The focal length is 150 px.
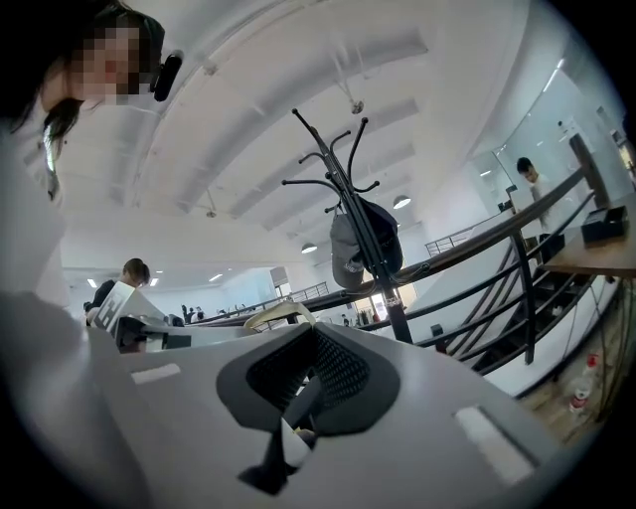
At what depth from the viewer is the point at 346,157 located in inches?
128.23

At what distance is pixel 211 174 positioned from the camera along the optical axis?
2.37 metres

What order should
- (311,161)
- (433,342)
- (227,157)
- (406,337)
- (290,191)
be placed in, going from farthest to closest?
(290,191)
(311,161)
(227,157)
(433,342)
(406,337)

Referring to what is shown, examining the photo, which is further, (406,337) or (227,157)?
(227,157)

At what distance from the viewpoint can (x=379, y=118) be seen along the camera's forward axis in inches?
90.30

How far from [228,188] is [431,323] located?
176.28 inches

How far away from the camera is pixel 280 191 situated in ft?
12.10

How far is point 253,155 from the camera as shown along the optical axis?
96.20 inches

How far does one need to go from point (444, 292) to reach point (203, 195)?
4658mm

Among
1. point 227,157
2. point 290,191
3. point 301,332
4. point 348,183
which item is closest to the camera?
point 301,332

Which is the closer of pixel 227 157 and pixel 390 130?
pixel 227 157

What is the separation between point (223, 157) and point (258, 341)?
3.19m

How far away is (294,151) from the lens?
2.74 metres

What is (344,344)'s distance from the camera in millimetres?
74

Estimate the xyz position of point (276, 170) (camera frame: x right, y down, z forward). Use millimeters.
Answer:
(-887, -1796, 3038)

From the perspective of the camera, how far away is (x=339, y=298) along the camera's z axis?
775 millimetres

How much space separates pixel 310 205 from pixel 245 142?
8.743 feet

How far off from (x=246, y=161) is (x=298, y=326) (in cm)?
328.2

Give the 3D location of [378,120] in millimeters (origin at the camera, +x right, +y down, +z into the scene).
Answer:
(1242, -2648, 2343)

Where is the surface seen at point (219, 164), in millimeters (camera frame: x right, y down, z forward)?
(-1808, -1610, 2263)

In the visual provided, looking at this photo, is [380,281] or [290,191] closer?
[380,281]

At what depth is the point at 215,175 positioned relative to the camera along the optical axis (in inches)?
95.47

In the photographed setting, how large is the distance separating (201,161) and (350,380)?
10.836 ft
